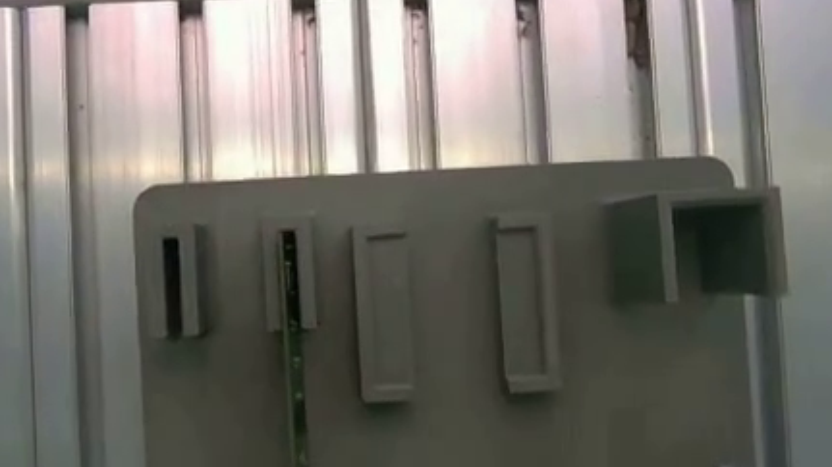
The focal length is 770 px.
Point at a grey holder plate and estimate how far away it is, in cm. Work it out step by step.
Pixel: (487, 369)
Opposite edges: (148, 443), (749, 410)
Apparent size = √((749 − 148)² + (443 − 410)²) = 602 px
Real size ≈ 20.4 cm
Distance = focal length × real size ÷ apparent size = 770 × 20.4 ÷ 602 = 26.1 cm
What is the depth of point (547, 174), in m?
0.261
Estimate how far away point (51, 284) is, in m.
0.263
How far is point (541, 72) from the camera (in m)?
0.273
